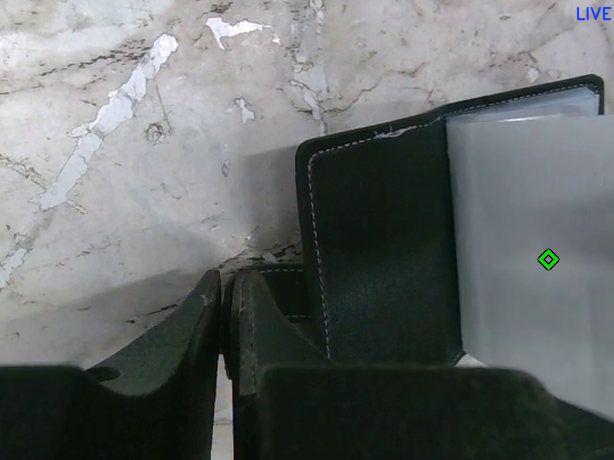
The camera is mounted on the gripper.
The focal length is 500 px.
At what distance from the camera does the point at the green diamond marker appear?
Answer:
15.3 cm.
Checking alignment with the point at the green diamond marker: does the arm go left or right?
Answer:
Right.
